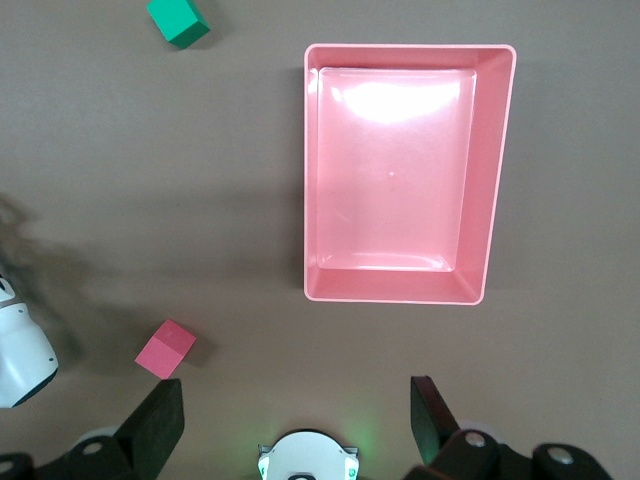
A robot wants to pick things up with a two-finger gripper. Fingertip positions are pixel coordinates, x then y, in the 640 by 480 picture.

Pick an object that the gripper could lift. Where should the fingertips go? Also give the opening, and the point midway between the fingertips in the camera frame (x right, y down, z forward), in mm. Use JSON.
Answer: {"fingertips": [[146, 335], [187, 362]], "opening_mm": 80, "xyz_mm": [-259, 179, 643]}

